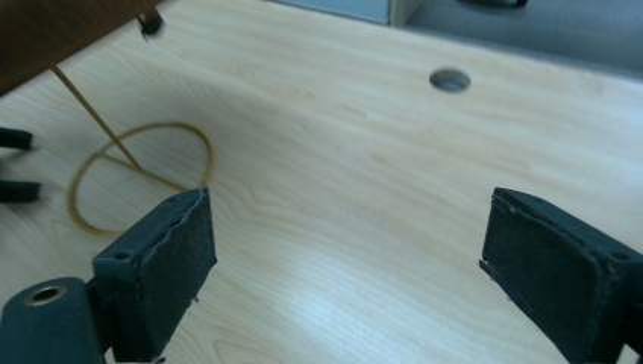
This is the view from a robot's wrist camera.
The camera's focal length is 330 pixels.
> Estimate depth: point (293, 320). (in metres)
0.255 metres.
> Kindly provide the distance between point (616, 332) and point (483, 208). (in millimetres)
252 millimetres.
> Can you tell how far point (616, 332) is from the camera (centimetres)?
6.0 centimetres.
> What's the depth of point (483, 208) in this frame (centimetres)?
29.5 centimetres.
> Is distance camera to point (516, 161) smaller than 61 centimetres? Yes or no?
Yes.
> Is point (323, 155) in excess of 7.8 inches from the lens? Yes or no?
Yes.
